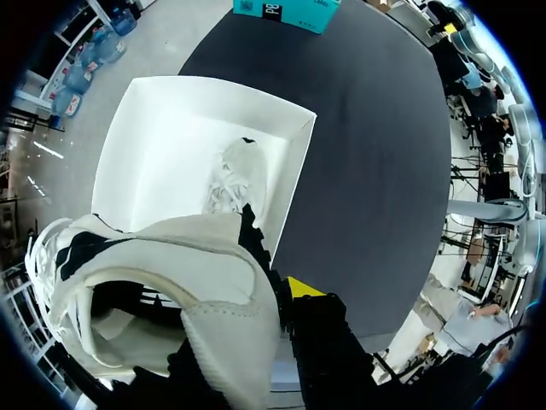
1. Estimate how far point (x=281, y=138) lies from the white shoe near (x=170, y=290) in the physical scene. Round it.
35 centimetres
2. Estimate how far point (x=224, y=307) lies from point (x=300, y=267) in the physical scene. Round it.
35 centimetres
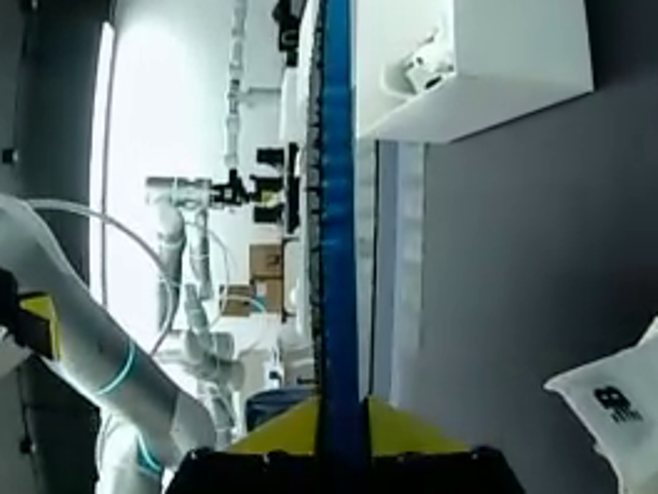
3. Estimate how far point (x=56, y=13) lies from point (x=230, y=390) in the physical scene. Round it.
419 centimetres
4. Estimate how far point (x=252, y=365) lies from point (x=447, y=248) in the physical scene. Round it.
409 centimetres
